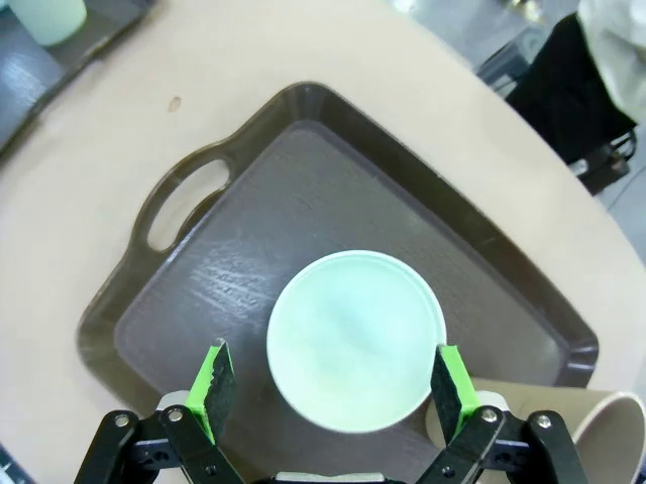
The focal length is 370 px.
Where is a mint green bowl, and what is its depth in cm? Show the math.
Location: (355, 338)
Edge pixels: (326, 427), (383, 253)
Size in the image = sqrt((383 - 326)^2 + (427 - 253)^2) = 183 px
Real size ≈ 11.2 cm
Distance = focal length * real size / size in the image = 370 * 11.2 / 183 = 22.6 cm
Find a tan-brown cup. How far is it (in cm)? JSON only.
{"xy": [595, 429], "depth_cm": 16.4}
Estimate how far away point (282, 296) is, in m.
0.211
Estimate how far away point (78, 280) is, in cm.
24.3
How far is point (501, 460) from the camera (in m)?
0.086
